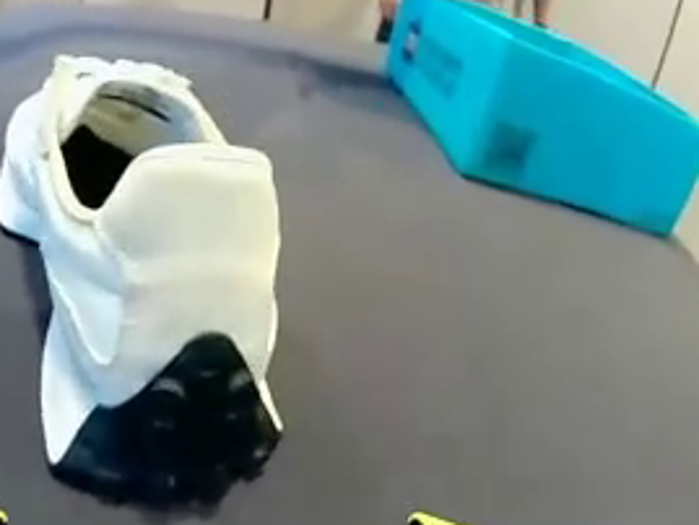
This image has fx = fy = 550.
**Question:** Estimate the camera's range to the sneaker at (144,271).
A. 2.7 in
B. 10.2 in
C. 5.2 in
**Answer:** C. 5.2 in

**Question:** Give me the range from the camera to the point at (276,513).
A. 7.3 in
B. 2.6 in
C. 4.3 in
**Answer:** A. 7.3 in

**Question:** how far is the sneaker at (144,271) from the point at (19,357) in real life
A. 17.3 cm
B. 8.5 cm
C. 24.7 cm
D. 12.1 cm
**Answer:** D. 12.1 cm

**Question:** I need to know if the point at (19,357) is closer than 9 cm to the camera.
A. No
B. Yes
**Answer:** A. No

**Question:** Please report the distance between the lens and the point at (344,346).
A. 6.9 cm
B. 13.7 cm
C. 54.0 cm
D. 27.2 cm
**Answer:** D. 27.2 cm

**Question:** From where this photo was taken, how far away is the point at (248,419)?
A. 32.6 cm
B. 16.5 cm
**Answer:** B. 16.5 cm

